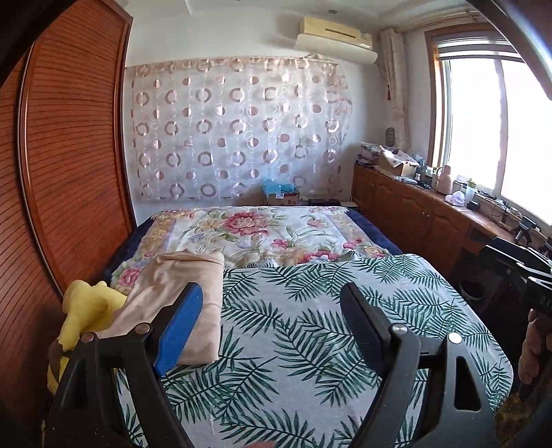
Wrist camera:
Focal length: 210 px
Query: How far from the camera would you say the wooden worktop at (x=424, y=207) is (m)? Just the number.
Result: 1.228
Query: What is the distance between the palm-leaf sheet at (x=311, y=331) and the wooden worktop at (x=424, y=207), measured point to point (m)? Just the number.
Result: 1.435
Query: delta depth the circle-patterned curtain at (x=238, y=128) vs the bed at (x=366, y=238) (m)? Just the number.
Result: 0.622
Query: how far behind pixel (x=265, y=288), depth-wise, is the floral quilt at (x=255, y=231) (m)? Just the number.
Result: 0.738
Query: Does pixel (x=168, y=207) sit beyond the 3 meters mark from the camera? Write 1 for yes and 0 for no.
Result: 0
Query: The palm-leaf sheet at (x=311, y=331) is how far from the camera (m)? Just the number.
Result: 0.294
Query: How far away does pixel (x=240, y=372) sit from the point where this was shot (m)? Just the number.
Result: 0.231
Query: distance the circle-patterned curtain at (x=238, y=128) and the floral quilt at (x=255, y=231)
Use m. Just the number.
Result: 1.128
